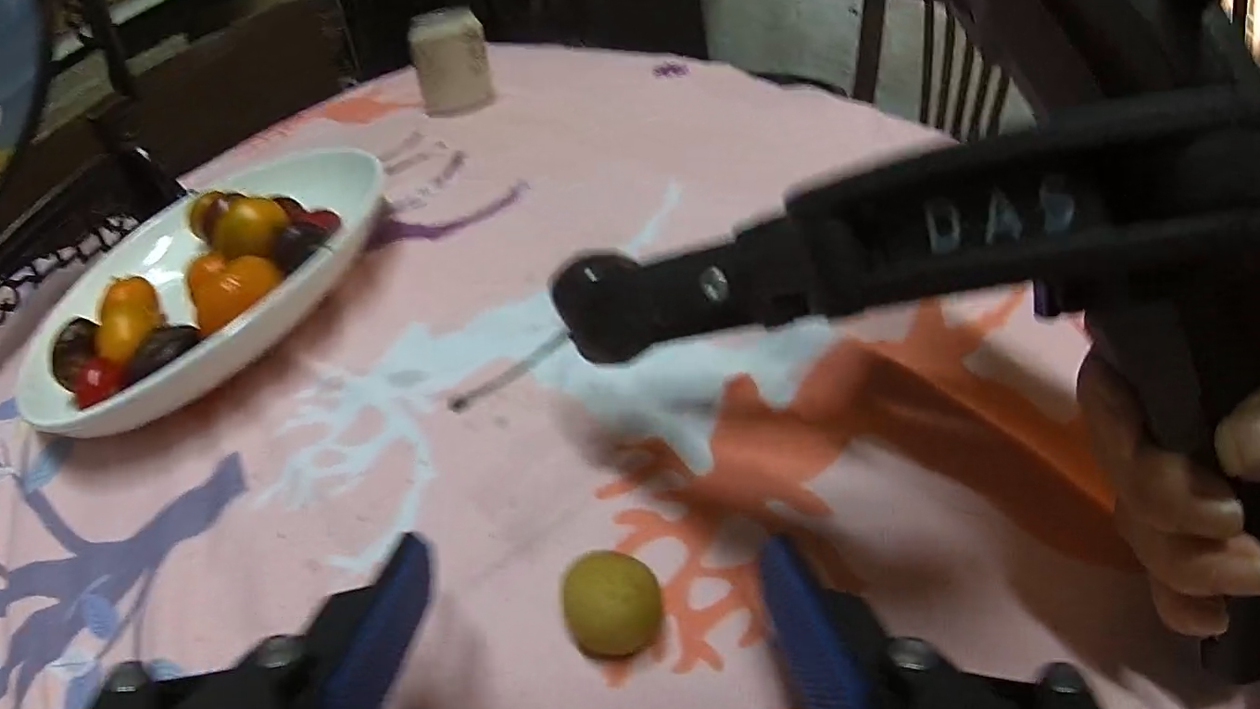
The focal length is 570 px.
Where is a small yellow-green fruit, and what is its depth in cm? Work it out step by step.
Position in the image: (611, 595)
Opposite edges: (563, 605), (661, 605)
Apparent span = 661 - 563 = 98 px
True span ≈ 2.3 cm
Distance = focal length * true span / apparent span = 570 * 2.3 / 98 = 13.4 cm
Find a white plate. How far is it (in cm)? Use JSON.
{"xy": [344, 181], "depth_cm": 31.1}
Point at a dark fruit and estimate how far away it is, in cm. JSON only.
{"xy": [297, 239], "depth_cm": 21.9}
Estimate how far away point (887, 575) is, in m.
0.132
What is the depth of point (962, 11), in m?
0.107
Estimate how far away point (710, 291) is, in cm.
10.5
